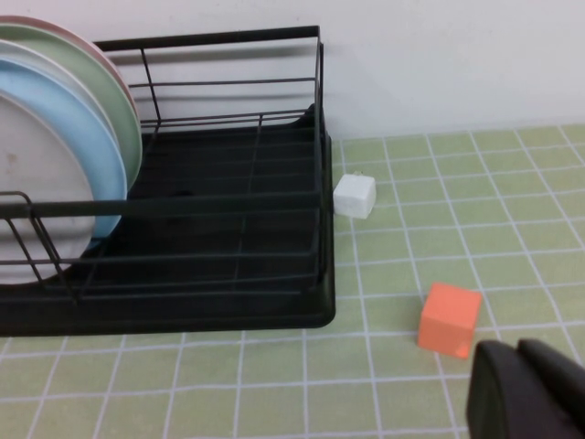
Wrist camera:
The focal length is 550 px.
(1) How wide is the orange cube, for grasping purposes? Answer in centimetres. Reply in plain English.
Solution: Looks like 3.7 cm.
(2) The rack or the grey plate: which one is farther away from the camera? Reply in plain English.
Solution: I'd go with the grey plate.
